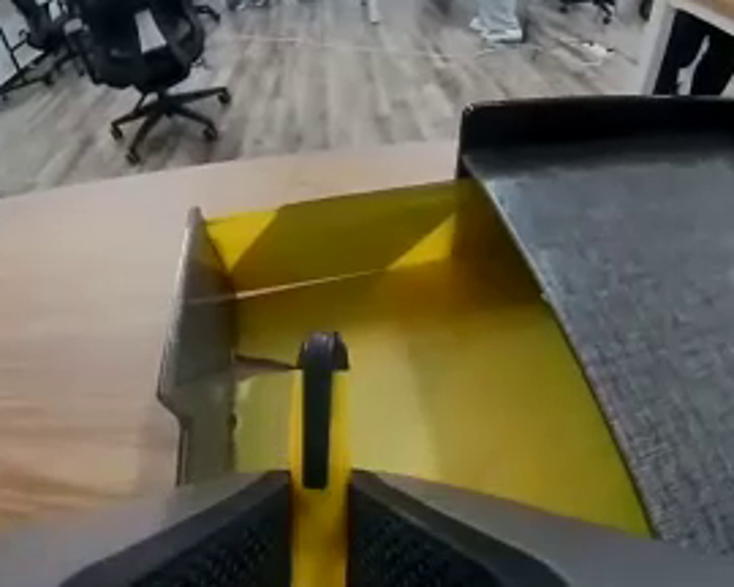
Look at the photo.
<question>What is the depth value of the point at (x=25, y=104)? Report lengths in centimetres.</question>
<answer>Around 240.2 cm.</answer>
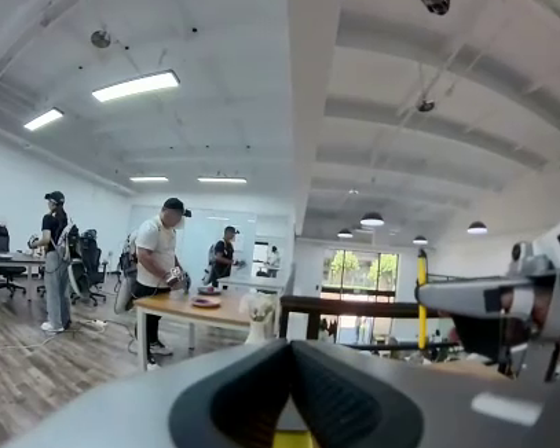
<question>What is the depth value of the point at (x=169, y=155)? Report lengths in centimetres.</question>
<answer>Around 508.2 cm.</answer>
